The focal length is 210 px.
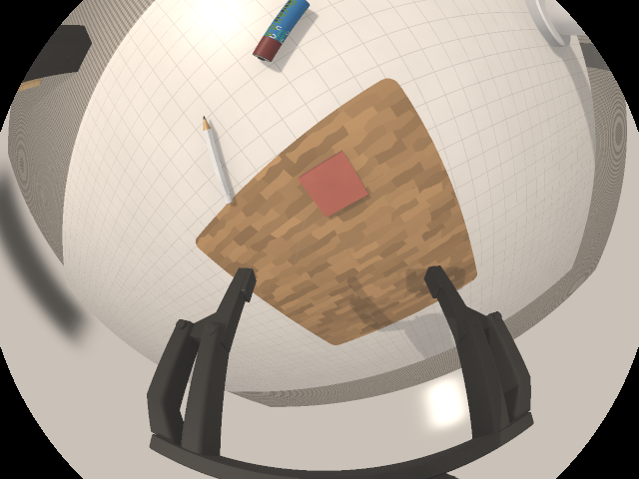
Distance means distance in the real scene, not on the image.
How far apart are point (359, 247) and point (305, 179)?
0.336 ft

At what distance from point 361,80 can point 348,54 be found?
0.089 feet

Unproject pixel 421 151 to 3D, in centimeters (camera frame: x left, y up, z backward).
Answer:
(-9.8, 8.5, -17.3)

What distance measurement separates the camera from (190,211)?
0.214 meters

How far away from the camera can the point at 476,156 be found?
0.557ft

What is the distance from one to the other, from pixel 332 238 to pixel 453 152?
16.2cm

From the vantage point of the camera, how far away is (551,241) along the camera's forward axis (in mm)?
229

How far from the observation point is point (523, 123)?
0.135m

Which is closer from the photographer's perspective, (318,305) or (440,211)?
(440,211)

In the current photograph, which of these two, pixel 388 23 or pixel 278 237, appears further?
pixel 278 237

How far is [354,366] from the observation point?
443mm

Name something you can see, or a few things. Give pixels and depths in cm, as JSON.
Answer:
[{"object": "pencil", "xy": [216, 163], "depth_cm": 17.4}, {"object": "tile", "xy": [332, 184], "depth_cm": 18.8}, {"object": "battery", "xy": [280, 29], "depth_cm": 10.2}]

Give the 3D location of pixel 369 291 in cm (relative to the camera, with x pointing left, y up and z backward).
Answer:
(-7.0, -7.3, -28.0)

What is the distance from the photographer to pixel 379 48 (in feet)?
0.399

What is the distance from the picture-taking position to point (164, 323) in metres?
0.377

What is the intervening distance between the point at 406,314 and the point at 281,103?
0.344 metres

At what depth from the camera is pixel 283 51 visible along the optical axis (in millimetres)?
126

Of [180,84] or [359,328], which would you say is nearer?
[180,84]
